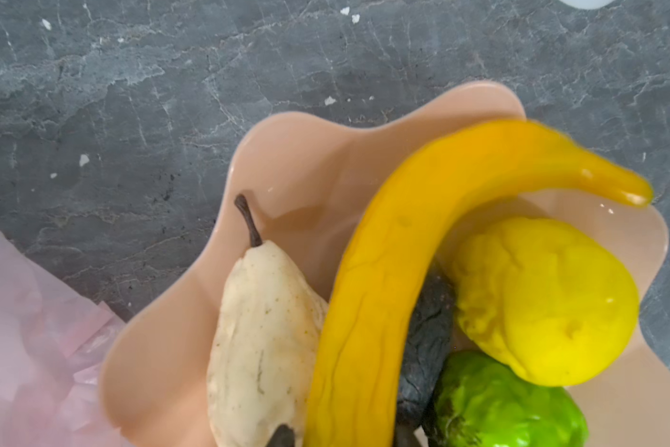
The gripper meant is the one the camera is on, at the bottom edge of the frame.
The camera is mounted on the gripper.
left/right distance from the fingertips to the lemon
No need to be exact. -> Compared with the fingertips, the lemon sits off to the side by 77 mm to the right.
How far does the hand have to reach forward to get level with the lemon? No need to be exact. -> Depth-wise, along the approach, the lemon lies in front of the fingers by 38 mm.
